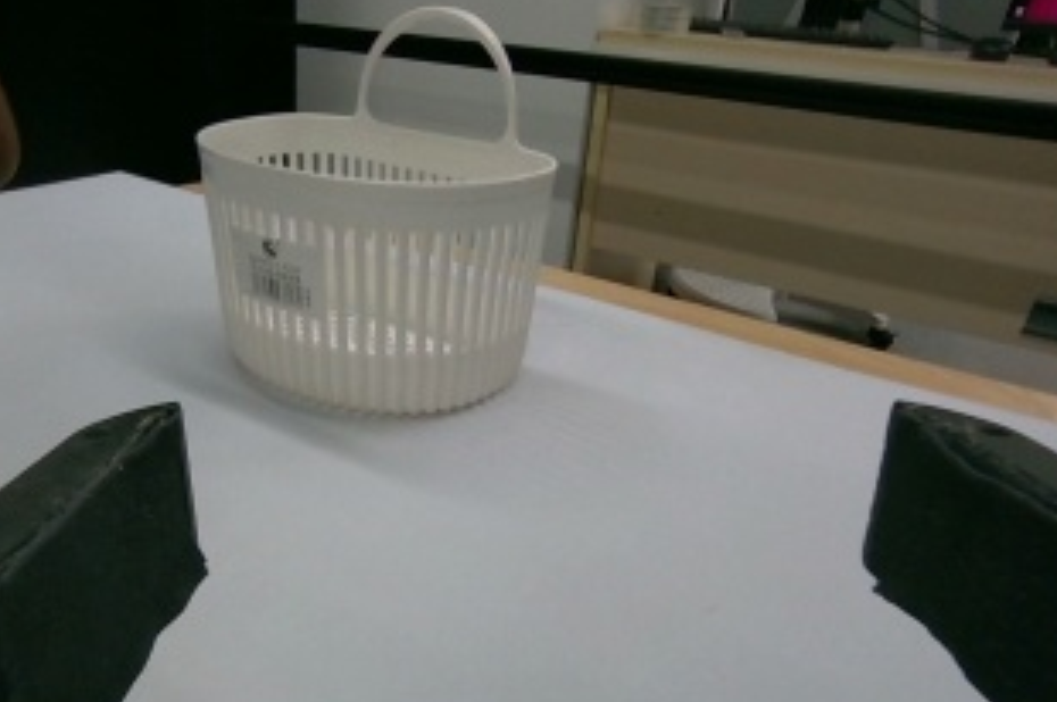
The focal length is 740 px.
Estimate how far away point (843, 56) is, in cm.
118.6
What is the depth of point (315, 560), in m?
0.234
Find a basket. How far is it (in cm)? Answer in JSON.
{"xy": [376, 284], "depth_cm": 28.2}
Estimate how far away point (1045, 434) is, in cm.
33.9
